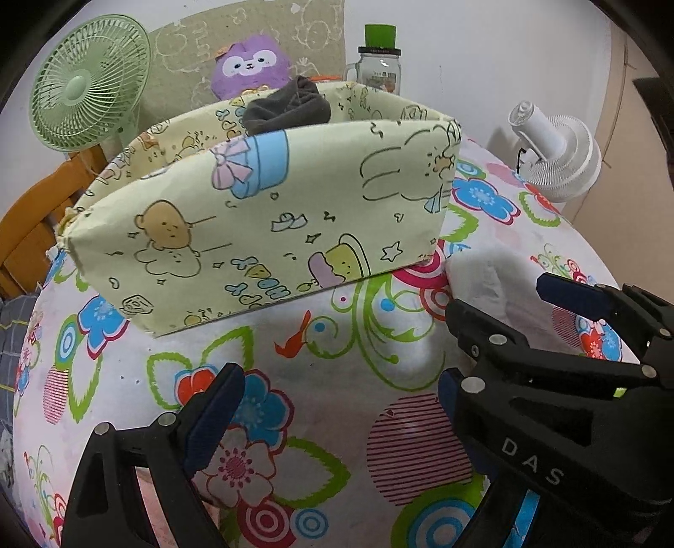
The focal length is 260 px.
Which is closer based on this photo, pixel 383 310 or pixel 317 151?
pixel 317 151

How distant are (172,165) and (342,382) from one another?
4.80 inches

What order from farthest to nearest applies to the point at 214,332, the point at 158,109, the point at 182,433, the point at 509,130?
the point at 509,130 → the point at 158,109 → the point at 214,332 → the point at 182,433

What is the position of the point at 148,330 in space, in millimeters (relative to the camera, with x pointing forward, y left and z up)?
(128, 119, -22)

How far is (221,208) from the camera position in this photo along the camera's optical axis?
83 mm

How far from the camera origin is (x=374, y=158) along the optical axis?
0.299ft

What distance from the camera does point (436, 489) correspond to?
9.0cm

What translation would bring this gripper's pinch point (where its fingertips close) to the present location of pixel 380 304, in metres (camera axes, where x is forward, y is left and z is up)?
(0.023, -0.024, 0.029)

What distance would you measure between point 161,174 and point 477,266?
0.171 m

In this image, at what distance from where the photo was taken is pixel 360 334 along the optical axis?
142mm

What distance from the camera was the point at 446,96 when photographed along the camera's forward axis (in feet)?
1.510

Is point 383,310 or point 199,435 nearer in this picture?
point 199,435

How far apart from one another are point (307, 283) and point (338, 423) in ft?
0.245

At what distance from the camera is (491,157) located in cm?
29.8

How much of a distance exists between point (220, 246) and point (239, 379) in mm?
58

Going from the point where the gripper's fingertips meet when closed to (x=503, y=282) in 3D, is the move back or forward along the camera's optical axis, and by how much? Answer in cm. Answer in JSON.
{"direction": "forward", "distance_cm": 3.0}

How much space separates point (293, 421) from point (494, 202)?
0.865 feet

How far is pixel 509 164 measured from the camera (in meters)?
0.653

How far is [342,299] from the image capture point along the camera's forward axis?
0.156 m

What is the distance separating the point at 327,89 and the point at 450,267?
0.600 feet

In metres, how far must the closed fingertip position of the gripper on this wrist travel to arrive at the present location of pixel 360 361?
0.011

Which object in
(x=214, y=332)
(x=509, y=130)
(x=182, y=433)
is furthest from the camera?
(x=509, y=130)

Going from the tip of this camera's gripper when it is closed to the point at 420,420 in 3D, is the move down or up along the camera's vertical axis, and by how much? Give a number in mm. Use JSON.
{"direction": "down", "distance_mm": 26}

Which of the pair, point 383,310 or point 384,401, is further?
point 383,310

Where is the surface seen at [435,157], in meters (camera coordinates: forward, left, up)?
(0.099, -0.043, 0.062)

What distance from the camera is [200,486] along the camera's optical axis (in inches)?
3.54

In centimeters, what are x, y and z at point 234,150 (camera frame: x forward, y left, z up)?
(7.3, 3.6, 4.9)
